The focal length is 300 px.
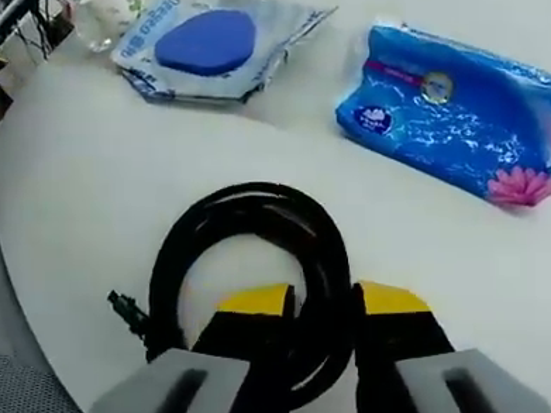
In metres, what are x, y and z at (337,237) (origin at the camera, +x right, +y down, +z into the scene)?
(0.028, 0.015, 0.135)

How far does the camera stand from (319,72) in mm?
187

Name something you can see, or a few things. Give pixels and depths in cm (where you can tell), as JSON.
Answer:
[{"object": "disc pack", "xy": [210, 44], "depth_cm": 21.6}, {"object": "tissue pack", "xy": [457, 110], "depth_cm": 13.9}, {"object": "coiled black cable", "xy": [203, 244]}]

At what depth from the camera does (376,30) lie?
0.13 meters

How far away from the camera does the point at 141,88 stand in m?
0.23

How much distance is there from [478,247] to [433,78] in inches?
3.83

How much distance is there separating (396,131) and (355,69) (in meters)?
0.06

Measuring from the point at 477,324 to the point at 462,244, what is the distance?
4.1cm

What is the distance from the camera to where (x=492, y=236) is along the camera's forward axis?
118 mm

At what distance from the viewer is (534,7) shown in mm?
159

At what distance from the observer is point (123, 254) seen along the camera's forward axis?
0.17 metres

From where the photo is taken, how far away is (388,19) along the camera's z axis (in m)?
0.19

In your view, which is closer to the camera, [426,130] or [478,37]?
[426,130]

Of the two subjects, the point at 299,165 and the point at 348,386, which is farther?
the point at 299,165

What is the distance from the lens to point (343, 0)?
218 mm

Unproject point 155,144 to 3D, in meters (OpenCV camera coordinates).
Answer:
(-0.088, -0.041, 0.201)

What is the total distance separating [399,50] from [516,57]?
0.374ft

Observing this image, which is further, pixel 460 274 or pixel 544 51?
pixel 544 51
